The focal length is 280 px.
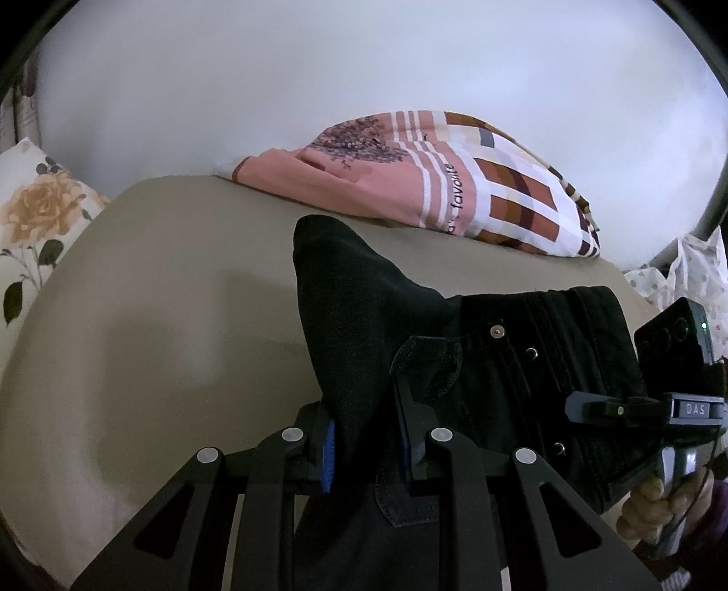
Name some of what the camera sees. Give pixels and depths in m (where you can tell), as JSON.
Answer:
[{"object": "pink patterned pillow", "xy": [446, 181], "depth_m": 0.326}, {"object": "pale wall", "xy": [318, 59]}, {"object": "black pants", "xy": [409, 327], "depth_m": 0.142}, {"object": "floral cushion", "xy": [40, 213]}, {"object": "beige bed", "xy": [159, 281], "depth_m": 0.233}]

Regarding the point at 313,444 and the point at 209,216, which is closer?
the point at 313,444

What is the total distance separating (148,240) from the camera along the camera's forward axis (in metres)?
0.264

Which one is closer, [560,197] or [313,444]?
[313,444]

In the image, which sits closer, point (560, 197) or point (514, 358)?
point (514, 358)

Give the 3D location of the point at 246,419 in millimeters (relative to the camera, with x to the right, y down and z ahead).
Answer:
(-86, 82, 178)

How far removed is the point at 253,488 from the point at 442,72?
1.885ft

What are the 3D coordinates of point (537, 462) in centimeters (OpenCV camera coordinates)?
(5.1, 4.6, 6.2)

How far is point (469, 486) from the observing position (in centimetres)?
5.7

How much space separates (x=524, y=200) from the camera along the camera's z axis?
34.7cm

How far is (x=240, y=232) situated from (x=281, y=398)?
20.8 cm

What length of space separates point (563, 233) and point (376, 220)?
33.8 centimetres

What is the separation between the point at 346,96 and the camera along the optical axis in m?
0.392

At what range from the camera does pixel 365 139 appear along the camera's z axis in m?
0.416

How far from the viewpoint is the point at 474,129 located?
40.3 centimetres

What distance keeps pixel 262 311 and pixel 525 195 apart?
39.3 cm

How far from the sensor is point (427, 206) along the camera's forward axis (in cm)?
32.9

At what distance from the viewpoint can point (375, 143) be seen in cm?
39.3
